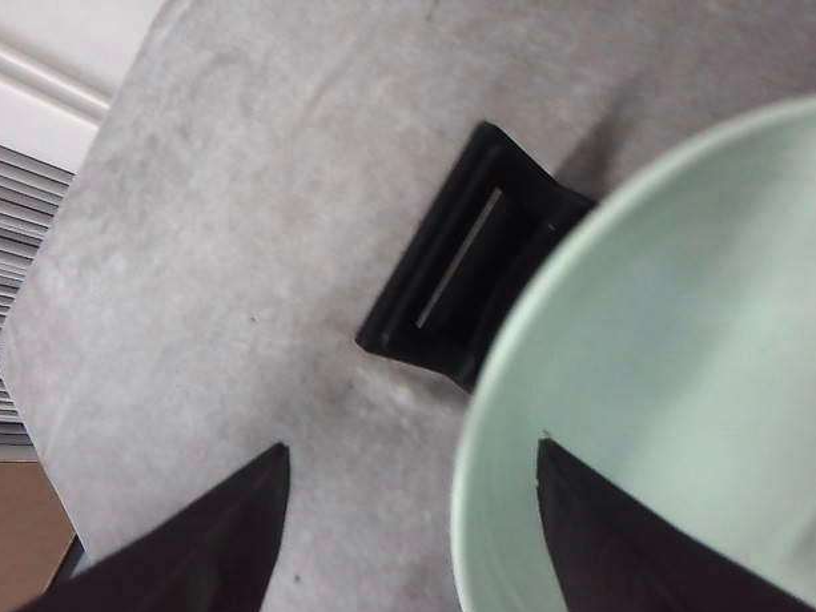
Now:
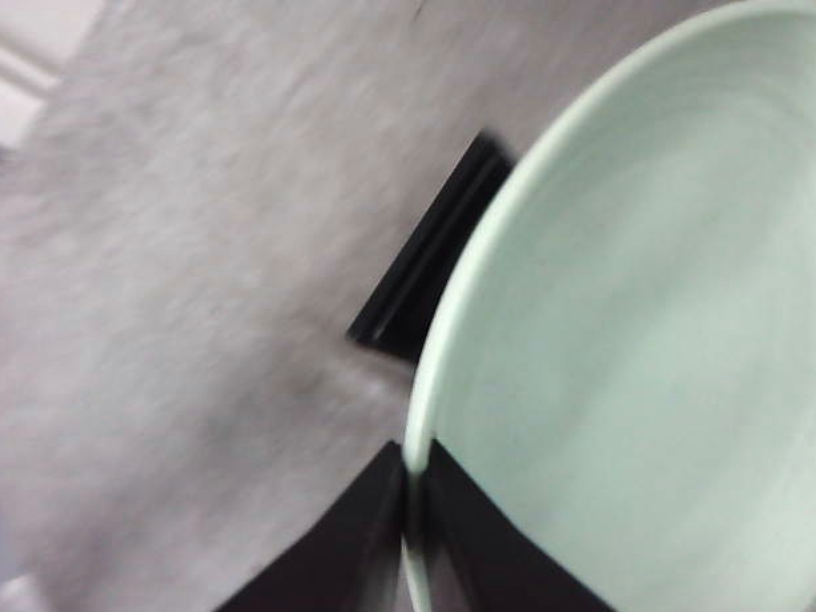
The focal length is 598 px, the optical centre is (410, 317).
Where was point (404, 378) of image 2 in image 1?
[432, 382]
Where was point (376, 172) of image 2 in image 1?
[395, 175]
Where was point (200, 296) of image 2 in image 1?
[238, 307]
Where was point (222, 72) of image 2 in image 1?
[251, 87]
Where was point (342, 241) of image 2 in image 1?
[366, 247]
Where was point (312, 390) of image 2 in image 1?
[341, 397]
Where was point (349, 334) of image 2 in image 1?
[359, 341]
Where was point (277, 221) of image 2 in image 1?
[305, 230]
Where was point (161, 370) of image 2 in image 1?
[206, 380]
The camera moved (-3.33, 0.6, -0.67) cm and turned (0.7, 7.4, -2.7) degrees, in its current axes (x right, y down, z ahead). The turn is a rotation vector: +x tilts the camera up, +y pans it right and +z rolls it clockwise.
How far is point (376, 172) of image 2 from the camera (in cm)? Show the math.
In image 1: (395, 175)
Lens distortion: small
Corrected for the turn = (395, 175) rotated by (-0.7, -7.4, 2.7) degrees = (324, 179)
Disparity in x = 324 - 376 = -52 px
Pixels from centre = 324 - 410 = -86 px
Depth = (focal length * move right - pixels from centre * move ahead) / disparity = (598 * (-3.33) - (-86) * (-0.67)) / (-52) = (-1991.34 - 57.62) / (-52) = -2048.96 / (-52) = 39.4 cm
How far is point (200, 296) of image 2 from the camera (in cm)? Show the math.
In image 1: (238, 307)
Lens distortion: small
Corrected for the turn = (238, 307) rotated by (-0.7, -7.4, 2.7) degrees = (151, 304)
Disparity in x = 151 - 200 = -49 px
Pixels from centre = 151 - 410 = -259 px
Depth = (focal length * move right - pixels from centre * move ahead) / disparity = (598 * (-3.33) - (-259) * (-0.67)) / (-49) = (-1991.34 - 173.53) / (-49) = -2164.87 / (-49) = 44.2 cm
